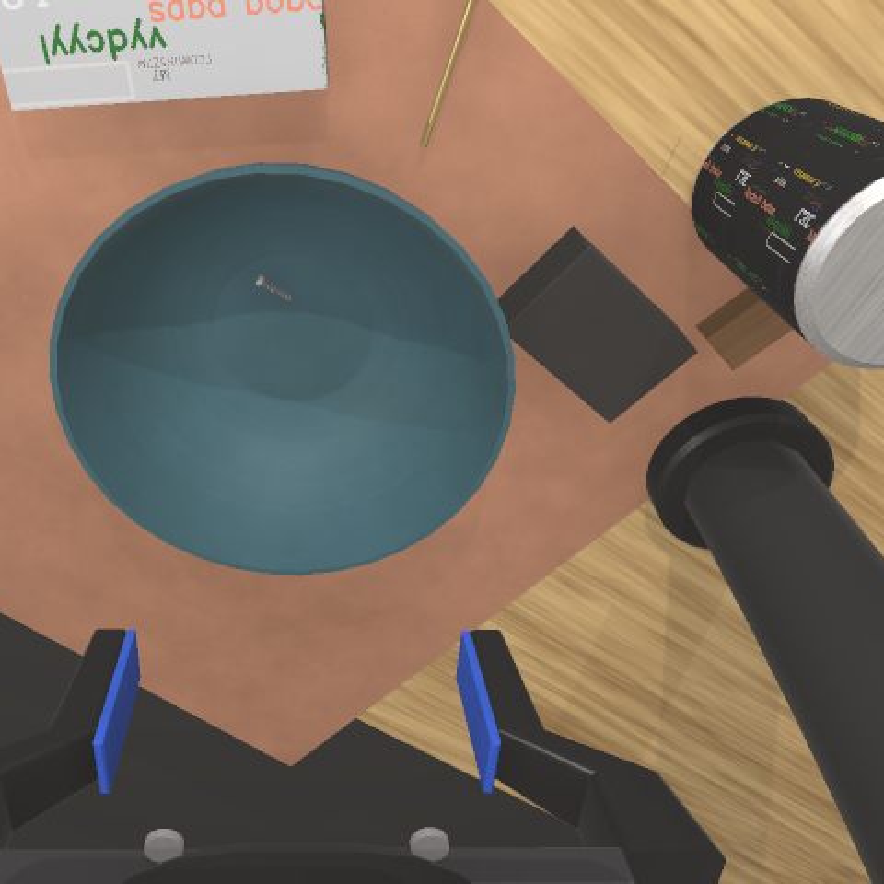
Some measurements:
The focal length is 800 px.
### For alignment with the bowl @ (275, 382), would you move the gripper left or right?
left

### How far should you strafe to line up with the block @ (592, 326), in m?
0.132 meters right

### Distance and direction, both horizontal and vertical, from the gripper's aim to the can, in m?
0.181 meters right, then 0.056 meters up

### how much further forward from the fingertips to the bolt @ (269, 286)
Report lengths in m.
0.252 meters

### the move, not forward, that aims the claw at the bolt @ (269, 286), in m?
0.016 meters left, then 0.006 meters up

